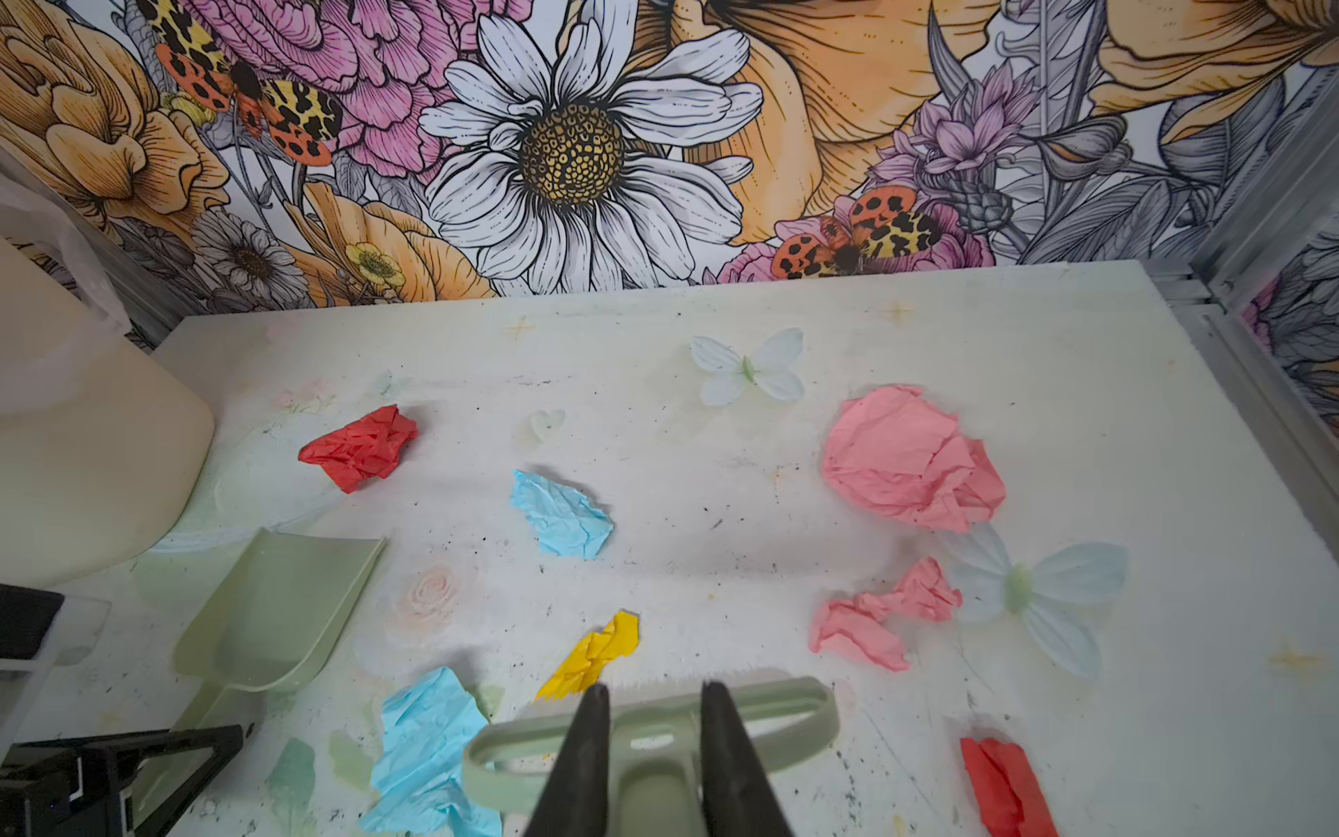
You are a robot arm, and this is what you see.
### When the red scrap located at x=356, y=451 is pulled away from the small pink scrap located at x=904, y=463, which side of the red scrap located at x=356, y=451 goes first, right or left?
left

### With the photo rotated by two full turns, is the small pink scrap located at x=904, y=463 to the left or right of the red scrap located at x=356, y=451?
right

